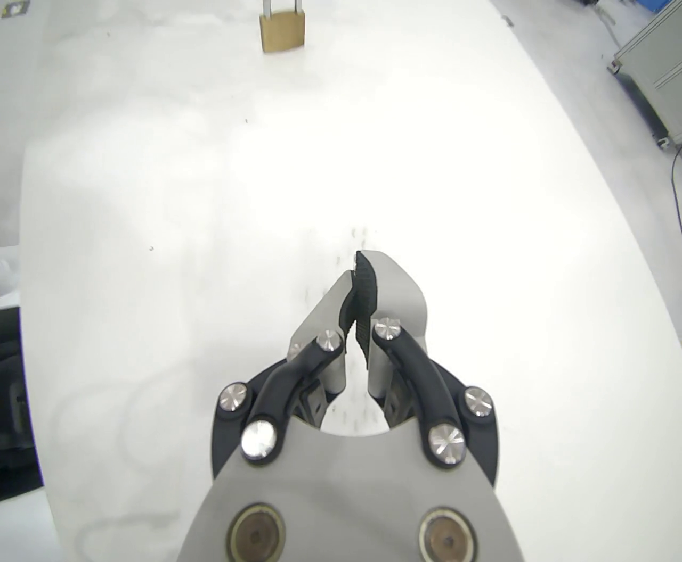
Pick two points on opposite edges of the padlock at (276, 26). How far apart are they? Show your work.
Actual size ≈ 4.6 cm
Edges: (259, 26), (305, 26)
Size in the image = 305 − 259 = 46 px
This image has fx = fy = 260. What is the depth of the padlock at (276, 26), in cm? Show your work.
Distance = focal length × actual size ÷ size in the image = 260 × 4.6 ÷ 46 = 26.0 cm
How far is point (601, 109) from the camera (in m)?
1.761
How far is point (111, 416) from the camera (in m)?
0.148
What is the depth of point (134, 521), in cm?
13.2
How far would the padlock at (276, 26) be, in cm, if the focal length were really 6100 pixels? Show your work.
Distance = focal length × actual size ÷ size in the image = 6100 × 4.6 ÷ 46 = 610.0 cm
